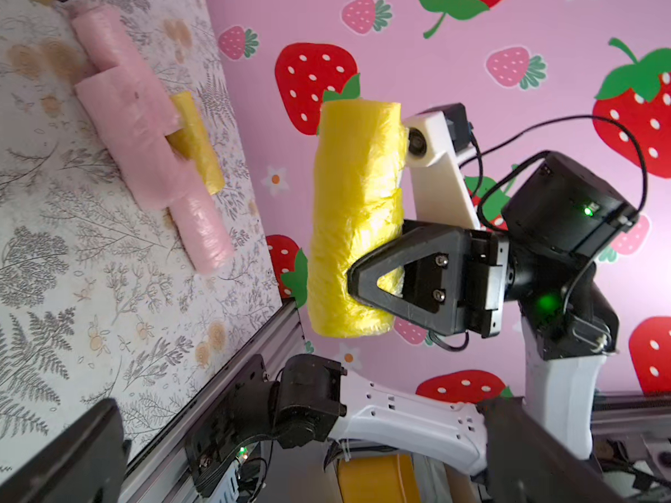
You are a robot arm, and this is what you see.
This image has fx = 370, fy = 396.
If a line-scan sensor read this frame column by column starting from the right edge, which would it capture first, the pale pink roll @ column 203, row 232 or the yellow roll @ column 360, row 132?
the yellow roll
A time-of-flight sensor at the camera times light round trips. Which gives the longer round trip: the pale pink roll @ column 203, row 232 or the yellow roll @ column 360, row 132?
the pale pink roll
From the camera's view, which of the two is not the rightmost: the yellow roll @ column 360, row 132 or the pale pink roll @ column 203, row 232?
the pale pink roll
